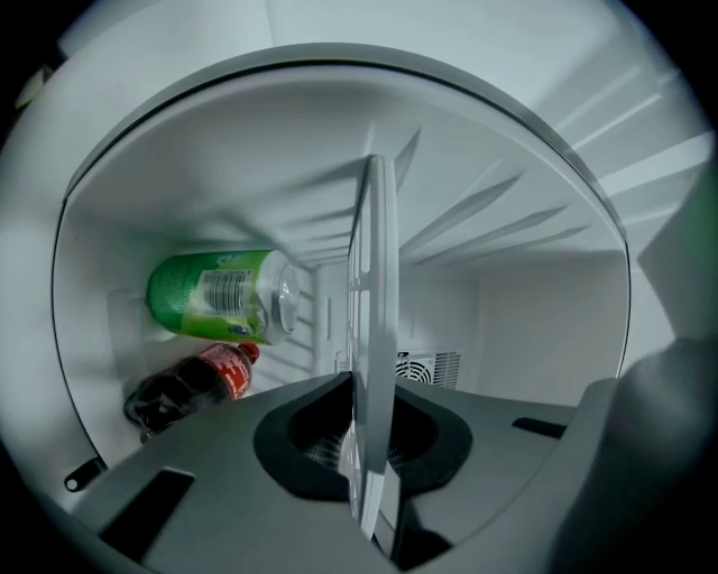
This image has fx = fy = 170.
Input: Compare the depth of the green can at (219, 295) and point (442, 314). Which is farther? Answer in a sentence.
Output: Comparing how far the green can at (219, 295) and point (442, 314) are from the camera, the farther is point (442, 314).
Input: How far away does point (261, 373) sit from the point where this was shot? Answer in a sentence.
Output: Point (261, 373) sits 8.4 in from the camera.
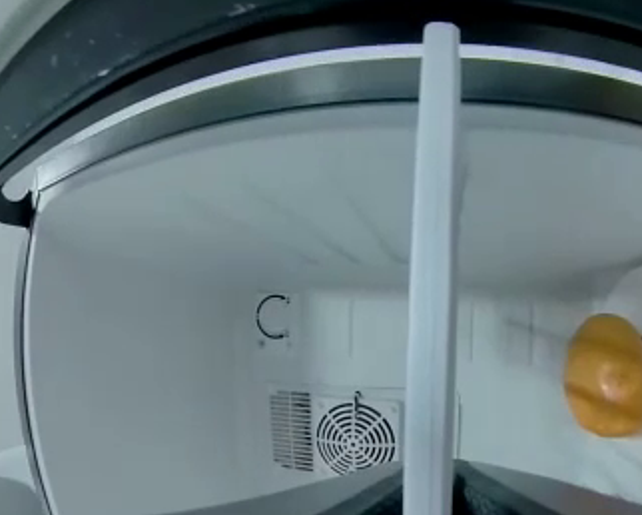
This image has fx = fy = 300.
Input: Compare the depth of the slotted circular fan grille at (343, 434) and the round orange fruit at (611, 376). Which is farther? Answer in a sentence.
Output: Comparing how far the slotted circular fan grille at (343, 434) and the round orange fruit at (611, 376) are from the camera, the farther is the slotted circular fan grille.
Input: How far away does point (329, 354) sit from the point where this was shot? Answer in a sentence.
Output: Point (329, 354) sits 11.9 in from the camera.
